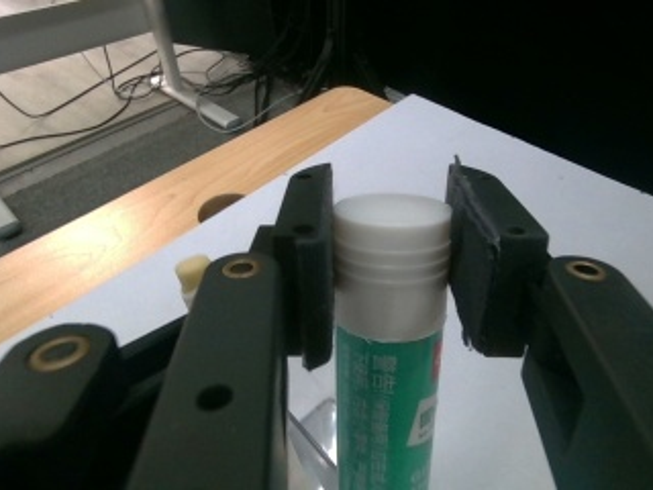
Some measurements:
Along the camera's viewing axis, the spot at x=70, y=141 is 153 cm out.
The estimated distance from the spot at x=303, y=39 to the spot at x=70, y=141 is 85 cm.
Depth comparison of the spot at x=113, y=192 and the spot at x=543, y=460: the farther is the spot at x=113, y=192.
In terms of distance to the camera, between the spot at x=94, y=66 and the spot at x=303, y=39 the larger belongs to the spot at x=94, y=66.
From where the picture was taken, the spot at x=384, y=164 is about 40 cm away.
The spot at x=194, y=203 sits 39 cm from the camera.
